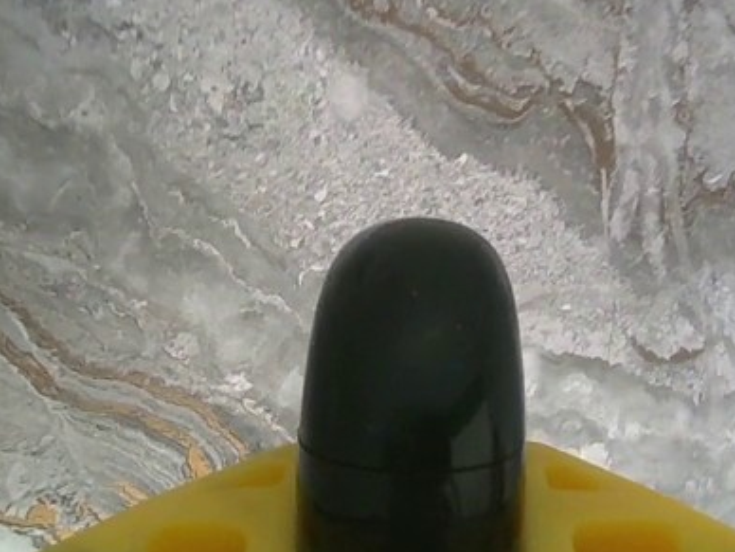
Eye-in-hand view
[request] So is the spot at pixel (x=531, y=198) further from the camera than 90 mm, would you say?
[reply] Yes
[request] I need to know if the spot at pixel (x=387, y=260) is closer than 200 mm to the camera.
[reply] Yes
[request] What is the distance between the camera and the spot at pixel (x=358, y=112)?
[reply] 189 mm
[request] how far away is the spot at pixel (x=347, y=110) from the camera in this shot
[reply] 187 mm
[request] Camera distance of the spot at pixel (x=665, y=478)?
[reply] 252 mm
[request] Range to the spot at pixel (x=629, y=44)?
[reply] 248 mm
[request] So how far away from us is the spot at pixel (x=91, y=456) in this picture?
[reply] 155 mm
